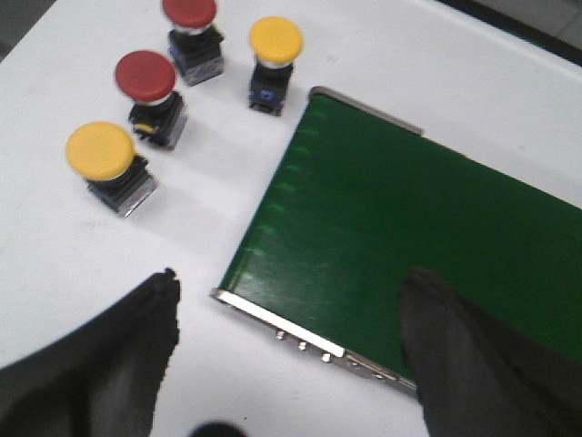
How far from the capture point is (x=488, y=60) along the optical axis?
1.375 ft

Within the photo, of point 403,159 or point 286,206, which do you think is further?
point 403,159

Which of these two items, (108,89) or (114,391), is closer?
(114,391)

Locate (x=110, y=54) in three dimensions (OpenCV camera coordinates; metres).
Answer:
(-0.150, -0.120, 0.373)

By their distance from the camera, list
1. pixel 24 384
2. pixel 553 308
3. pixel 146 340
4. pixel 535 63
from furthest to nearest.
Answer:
pixel 535 63, pixel 553 308, pixel 146 340, pixel 24 384

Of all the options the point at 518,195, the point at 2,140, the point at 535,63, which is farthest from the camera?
the point at 535,63

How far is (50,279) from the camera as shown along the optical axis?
1.006 feet

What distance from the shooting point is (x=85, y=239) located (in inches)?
12.55

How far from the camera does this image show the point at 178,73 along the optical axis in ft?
1.23

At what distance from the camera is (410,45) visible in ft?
1.36

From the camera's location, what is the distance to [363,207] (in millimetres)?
280

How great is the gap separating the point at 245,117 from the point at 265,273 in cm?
15.6

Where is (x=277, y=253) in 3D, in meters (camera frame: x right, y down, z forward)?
(-0.008, 0.033, 0.263)

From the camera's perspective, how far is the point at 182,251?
0.32 metres

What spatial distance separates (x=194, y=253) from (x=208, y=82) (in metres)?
0.15

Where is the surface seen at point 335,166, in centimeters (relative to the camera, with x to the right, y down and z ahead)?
(2.8, -2.1, 28.7)

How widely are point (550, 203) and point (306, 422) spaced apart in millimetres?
217

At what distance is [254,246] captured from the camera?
0.864ft

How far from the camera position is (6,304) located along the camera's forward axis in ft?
0.98

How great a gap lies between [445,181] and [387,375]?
12.7cm

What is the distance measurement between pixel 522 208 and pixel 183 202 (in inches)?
9.30
